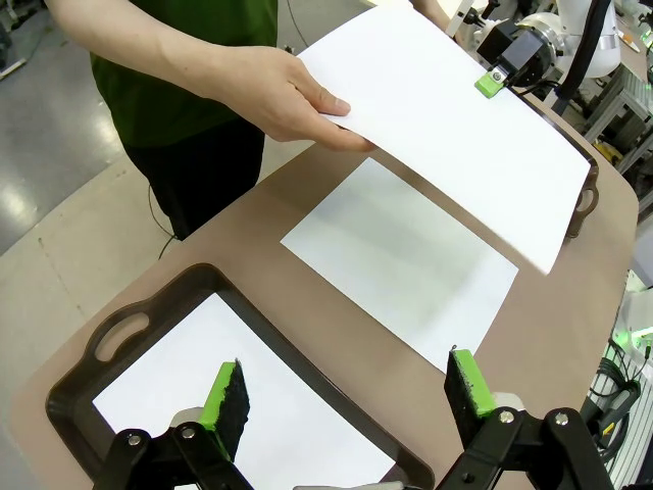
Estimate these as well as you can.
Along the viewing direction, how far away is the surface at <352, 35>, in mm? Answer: 342 mm
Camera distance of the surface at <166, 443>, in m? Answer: 0.089 m
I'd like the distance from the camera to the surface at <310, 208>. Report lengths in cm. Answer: 51.3 cm
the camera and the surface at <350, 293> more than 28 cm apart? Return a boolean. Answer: true
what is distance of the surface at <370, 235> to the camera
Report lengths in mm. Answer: 508 mm
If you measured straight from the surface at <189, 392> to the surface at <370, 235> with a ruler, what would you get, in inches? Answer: 12.3 in
